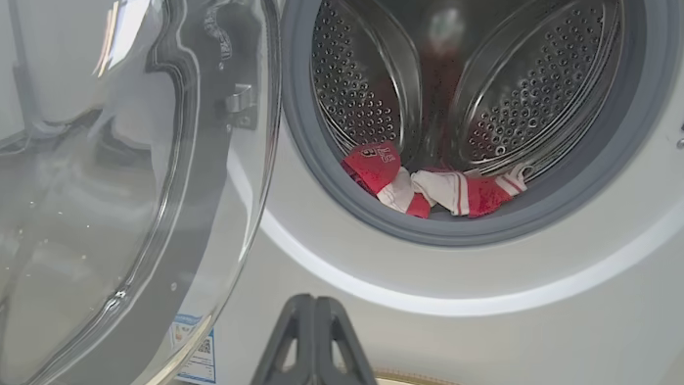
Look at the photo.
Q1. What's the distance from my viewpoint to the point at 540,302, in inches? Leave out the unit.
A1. 19.3

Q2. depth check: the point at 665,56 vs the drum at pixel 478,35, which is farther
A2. drum at pixel 478,35

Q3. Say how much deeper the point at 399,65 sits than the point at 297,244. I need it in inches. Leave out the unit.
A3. 10.4

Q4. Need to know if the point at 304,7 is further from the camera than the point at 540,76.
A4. No

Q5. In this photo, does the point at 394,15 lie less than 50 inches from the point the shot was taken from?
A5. Yes

